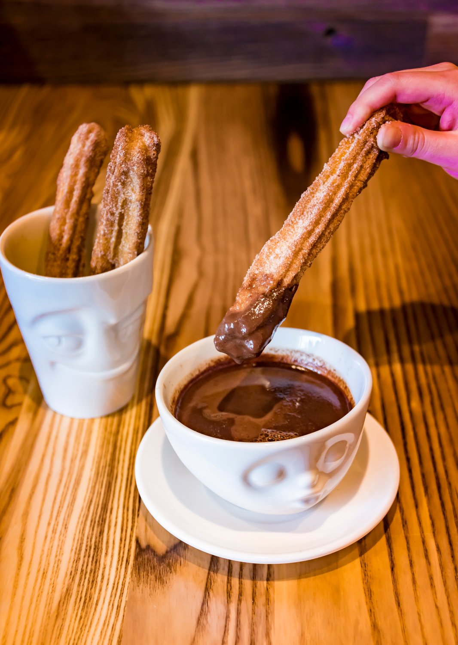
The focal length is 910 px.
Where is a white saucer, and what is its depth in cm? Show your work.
Position in the image: (267, 530)
Endpoints: (145, 505), (390, 505)
Size in pixels = 390 − 145 = 245 px
Actual size ≈ 15.0 cm
Distance = focal length × actual size / size in pixels = 910 × 15.0 / 245 = 55.7 cm
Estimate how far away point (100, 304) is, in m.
0.610
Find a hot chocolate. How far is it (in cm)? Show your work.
Position in the image: (260, 400)
Endpoints: (175, 403), (349, 398)
Size in pixels = √((349 − 175)² + (403 − 398)²) = 174 px
Actual size ≈ 11.4 cm
Distance = focal length × actual size / size in pixels = 910 × 11.4 / 174 = 59.6 cm
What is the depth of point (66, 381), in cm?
64.6
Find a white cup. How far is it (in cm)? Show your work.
Position in the image: (273, 460)
Endpoints: (171, 443), (362, 424)
Size in pixels = √((362 − 171)² + (443 − 424)²) = 192 px
Actual size ≈ 11.3 cm
Distance = focal length × actual size / size in pixels = 910 × 11.3 / 192 = 53.6 cm
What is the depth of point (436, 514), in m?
0.573
